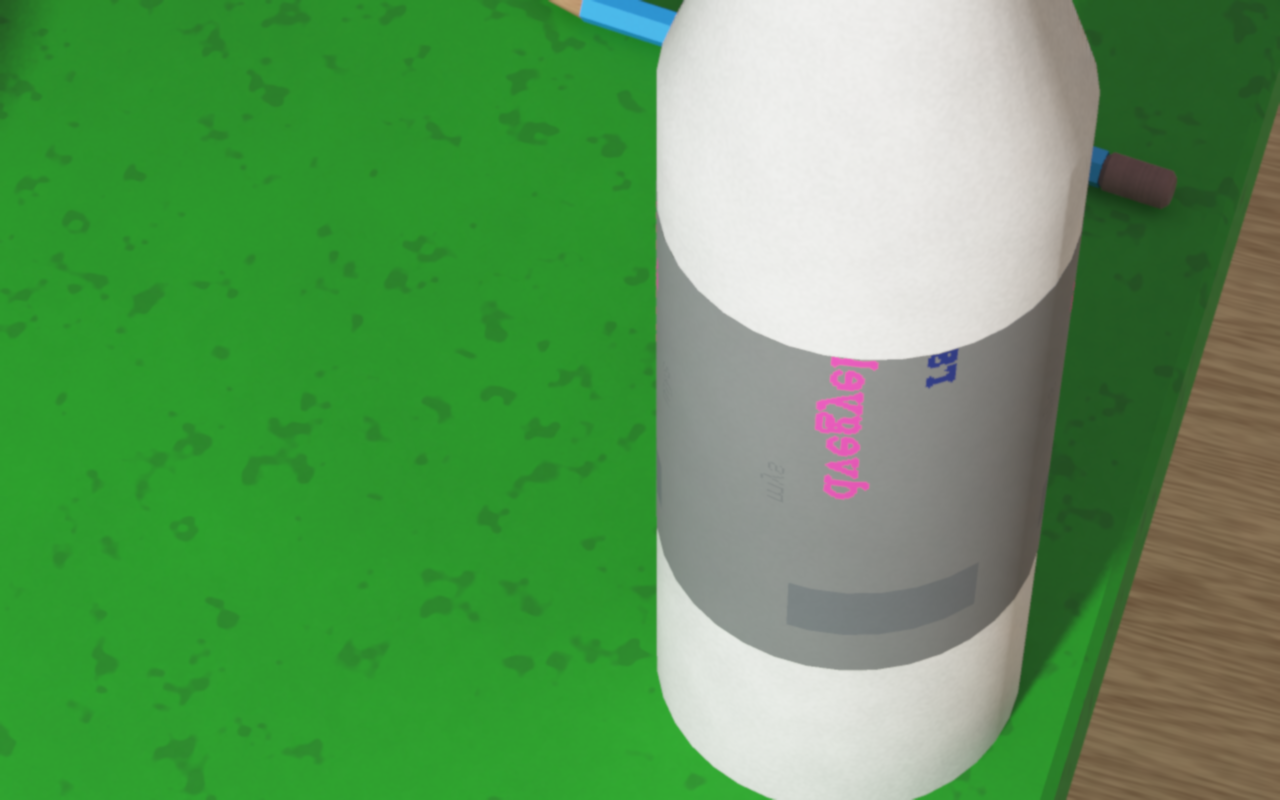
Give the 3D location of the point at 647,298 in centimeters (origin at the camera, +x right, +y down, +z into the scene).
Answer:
(0.1, -1.8, 65.9)

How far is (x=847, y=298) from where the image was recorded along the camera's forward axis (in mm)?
493

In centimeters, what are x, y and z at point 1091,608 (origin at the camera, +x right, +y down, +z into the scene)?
(7.5, 3.5, 61.7)

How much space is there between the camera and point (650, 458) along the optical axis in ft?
2.090

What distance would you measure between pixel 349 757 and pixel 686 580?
0.070 metres

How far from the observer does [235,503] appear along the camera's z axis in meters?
0.631

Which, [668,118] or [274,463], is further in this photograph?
[274,463]

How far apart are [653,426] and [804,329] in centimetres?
14.3

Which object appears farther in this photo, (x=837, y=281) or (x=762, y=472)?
(x=762, y=472)

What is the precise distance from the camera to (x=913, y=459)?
52.1 centimetres

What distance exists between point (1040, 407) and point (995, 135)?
0.211 feet

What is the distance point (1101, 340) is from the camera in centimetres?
65.3

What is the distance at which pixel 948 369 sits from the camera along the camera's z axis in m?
0.507

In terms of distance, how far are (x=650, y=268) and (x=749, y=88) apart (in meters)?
0.184

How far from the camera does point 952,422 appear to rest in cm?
51.7

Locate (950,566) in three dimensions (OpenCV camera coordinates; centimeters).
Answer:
(4.6, 2.4, 54.5)

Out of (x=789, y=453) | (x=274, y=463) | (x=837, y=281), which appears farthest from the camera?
(x=274, y=463)

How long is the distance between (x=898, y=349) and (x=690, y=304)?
0.105ft

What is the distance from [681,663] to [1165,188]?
142 millimetres

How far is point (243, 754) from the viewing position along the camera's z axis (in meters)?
0.600

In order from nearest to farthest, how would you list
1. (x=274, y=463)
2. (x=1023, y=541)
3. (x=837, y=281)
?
(x=837, y=281)
(x=1023, y=541)
(x=274, y=463)

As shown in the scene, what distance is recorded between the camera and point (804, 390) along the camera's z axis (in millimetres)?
510
